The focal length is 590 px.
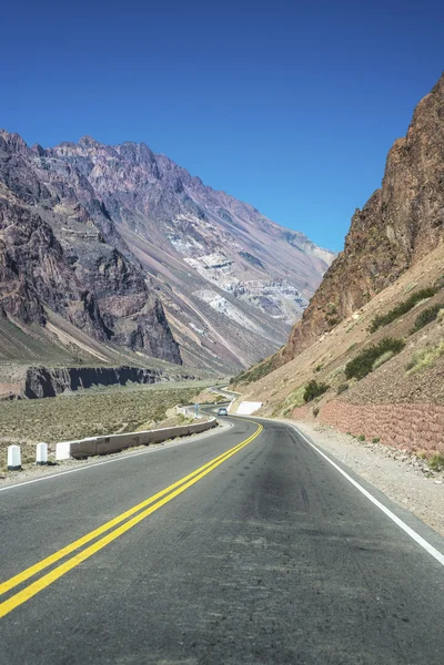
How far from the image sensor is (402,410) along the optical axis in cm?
1953

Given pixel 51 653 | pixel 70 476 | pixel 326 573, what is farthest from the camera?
pixel 70 476

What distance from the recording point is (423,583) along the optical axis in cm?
565

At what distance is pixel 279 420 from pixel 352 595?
1772 inches

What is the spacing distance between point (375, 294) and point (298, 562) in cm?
5937

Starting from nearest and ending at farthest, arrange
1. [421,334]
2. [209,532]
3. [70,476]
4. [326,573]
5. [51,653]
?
1. [51,653]
2. [326,573]
3. [209,532]
4. [70,476]
5. [421,334]

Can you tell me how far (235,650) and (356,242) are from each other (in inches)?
2804

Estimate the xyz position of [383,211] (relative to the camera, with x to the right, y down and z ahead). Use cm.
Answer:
(1879, -1414, 6838)

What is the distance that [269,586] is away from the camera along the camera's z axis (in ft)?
17.4

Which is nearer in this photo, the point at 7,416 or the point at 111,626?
the point at 111,626

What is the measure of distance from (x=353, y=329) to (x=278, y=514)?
48.5 metres

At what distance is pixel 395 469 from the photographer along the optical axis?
15.8m

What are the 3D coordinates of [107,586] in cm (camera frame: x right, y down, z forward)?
(-101, 224, 517)

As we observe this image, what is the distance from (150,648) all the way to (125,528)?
12.1ft

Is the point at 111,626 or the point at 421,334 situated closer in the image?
the point at 111,626

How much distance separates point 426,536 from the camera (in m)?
7.68

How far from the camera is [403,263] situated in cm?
6247

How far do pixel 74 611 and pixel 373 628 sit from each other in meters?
2.29

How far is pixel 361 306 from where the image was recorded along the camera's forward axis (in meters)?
65.6

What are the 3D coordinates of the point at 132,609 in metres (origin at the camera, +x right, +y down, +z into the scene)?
(-0.70, 2.18, 4.63)

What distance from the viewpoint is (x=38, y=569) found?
5.69 m

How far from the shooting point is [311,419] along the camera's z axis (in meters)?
42.3

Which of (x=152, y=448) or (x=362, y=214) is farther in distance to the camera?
(x=362, y=214)
